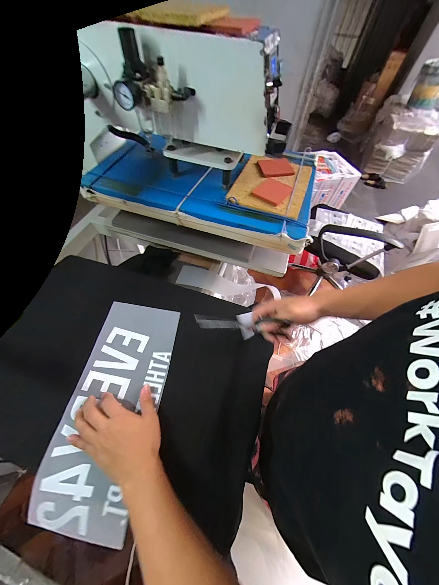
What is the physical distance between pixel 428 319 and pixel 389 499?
149 mm

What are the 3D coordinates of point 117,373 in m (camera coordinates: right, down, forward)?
(-0.203, 0.161, 0.402)

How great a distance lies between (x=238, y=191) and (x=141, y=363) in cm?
46.8

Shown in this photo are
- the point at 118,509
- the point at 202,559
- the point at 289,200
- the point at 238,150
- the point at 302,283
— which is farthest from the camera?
the point at 302,283

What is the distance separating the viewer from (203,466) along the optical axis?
1.238 feet

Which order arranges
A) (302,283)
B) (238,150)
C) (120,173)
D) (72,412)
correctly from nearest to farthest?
1. (72,412)
2. (238,150)
3. (120,173)
4. (302,283)

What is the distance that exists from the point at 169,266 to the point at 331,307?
0.485 m

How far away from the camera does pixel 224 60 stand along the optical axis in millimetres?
328

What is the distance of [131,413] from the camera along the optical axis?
33.6 centimetres

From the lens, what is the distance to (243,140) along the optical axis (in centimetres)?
43.6

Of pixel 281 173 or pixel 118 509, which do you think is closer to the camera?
pixel 118 509

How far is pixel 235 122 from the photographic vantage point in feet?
1.340

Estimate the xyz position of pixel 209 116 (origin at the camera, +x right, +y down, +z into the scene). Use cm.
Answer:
(-2.0, -36.5, 41.9)

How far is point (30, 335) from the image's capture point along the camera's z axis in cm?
47.8

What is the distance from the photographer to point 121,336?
0.438 meters

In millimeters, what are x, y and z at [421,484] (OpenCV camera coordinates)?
(126, 119, 125)

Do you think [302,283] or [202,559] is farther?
[302,283]

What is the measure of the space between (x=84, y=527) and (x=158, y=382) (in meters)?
0.214

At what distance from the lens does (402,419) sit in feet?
0.545

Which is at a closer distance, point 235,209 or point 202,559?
point 202,559

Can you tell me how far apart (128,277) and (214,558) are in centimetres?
51.2

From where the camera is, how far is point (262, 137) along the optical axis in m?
0.426

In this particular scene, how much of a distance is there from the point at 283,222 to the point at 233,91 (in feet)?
0.847
